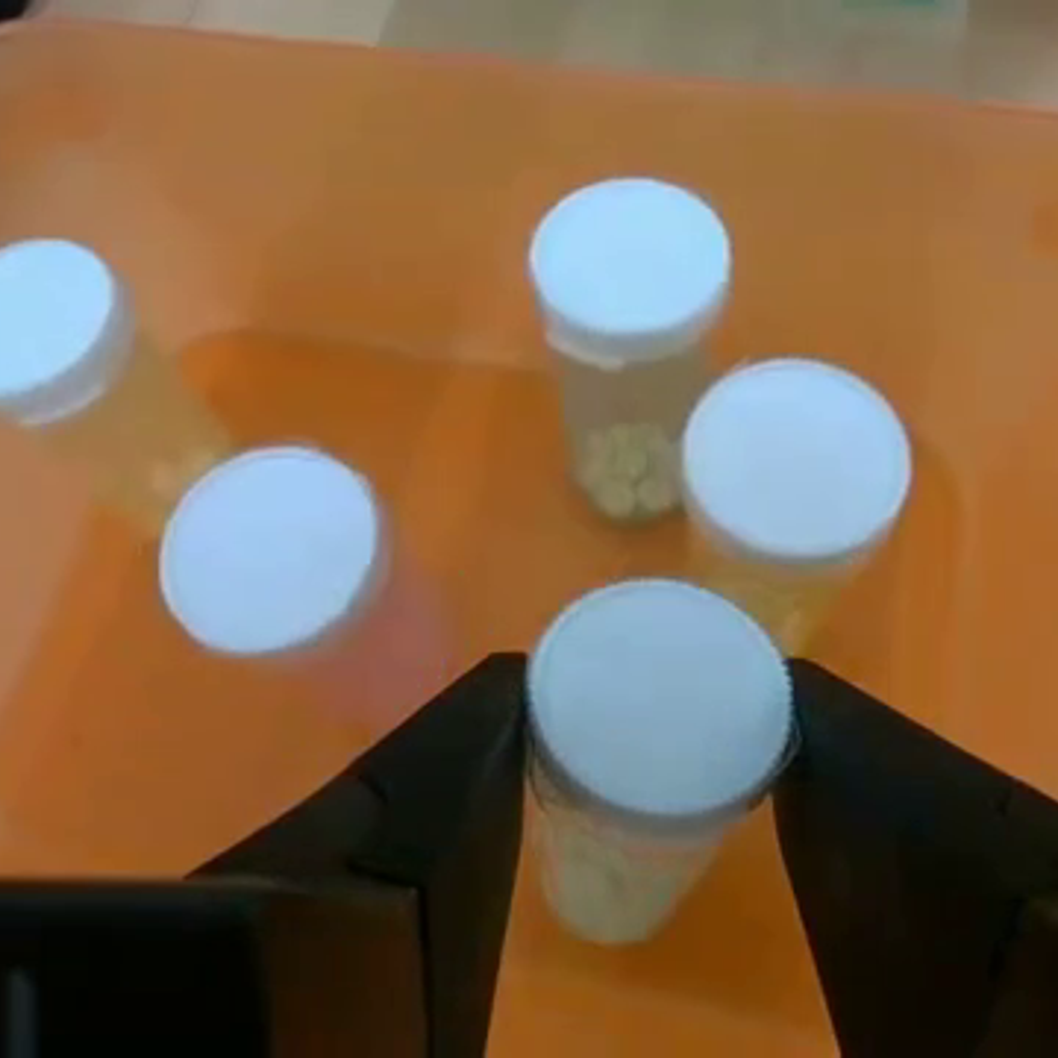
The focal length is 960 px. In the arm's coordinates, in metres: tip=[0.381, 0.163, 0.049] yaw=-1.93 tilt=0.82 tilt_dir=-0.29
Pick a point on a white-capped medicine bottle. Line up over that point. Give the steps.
White-capped medicine bottle: pixel (659, 692)
Where the gripper would land: (654, 705)
Error right in the image ≈ 0.000 m
Error up in the image ≈ -0.005 m
Image right, in the arm's axes = (cos(yaw), sin(yaw)) = (cos(-1.93), sin(-1.93)) = (-0.352, -0.936)
Image up, in the arm's axes = (-sin(yaw), cos(yaw)) = (0.936, -0.352)
Move = error right × image right + error up × image up = 0.000 × (-0.352, -0.936) + (-0.005) × (0.936, -0.352) = (-0.005, 0.002) m
New position = tip + move = (0.381, 0.163) + (-0.005, 0.002) = (0.376, 0.165) m
Length of the move = √((-0.005)² + 0.002²) = 0.005 m
Lined up to begin with (within 0.02 m)? 0.005 < 0.02, so yes
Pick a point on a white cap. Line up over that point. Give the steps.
White cap: pixel (33, 321)
Where the gripper would land: (654, 705)
Error right in the image ≈ -0.079 m
Error up in the image ≈ 0.049 m
Image right, in the arm's axes = (cos(yaw), sin(yaw)) = (cos(-1.93), sin(-1.93)) = (-0.352, -0.936)
Image up, in the arm's axes = (-sin(yaw), cos(yaw)) = (0.936, -0.352)
Move = error right × image right + error up × image up = -0.079 × (-0.352, -0.936) + 0.049 × (0.936, -0.352) = (0.074, 0.057) m
New position = tip + move = (0.381, 0.163) + (0.074, 0.057) = (0.455, 0.220) m
Length of the move = √(0.074² + 0.057²) = 0.093 m
Lined up to begin with (within 0.02 m)? 0.093 ≥ 0.02, so no
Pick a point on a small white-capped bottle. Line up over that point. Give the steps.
Small white-capped bottle: pixel (633, 236)
Where the gripper would land: (654, 705)
Error right in the image ≈ -0.001 m
Error up in the image ≈ 0.059 m
Image right, in the arm's axes = (cos(yaw), sin(yaw)) = (cos(-1.93), sin(-1.93)) = (-0.352, -0.936)
Image up, in the arm's axes = (-sin(yaw), cos(yaw)) = (0.936, -0.352)
Move = error right × image right + error up × image up = -0.001 × (-0.352, -0.936) + 0.059 × (0.936, -0.352) = (0.056, -0.020) m
New position = tip + move = (0.381, 0.163) + (0.056, -0.020) = (0.437, 0.143) m
Length of the move = √(0.056² + (-0.020)²) = 0.059 m
Lined up to begin with (within 0.02 m)? 0.059 ≥ 0.02, so no
